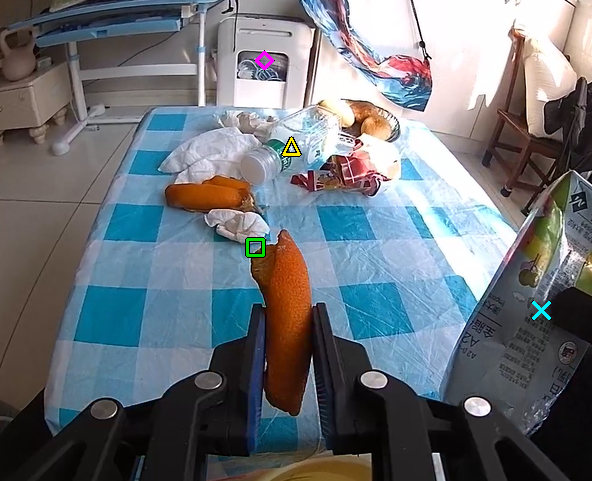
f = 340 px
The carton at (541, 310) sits 4.7 in from the camera.
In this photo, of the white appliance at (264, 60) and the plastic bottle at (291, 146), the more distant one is the white appliance.
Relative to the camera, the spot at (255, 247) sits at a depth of 12.3 in.
